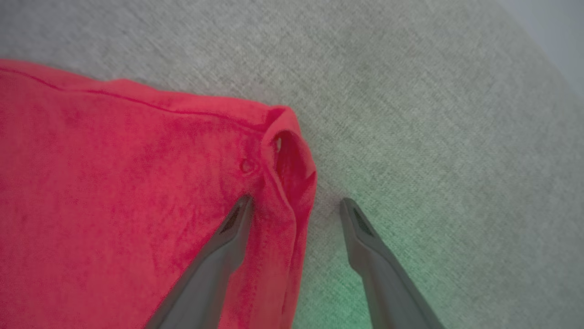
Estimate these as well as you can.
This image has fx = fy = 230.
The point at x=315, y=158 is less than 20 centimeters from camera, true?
Yes
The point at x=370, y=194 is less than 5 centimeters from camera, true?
No
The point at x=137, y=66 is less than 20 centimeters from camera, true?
Yes
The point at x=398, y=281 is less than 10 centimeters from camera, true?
Yes
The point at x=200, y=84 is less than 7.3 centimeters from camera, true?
No
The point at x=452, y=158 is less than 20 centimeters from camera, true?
Yes
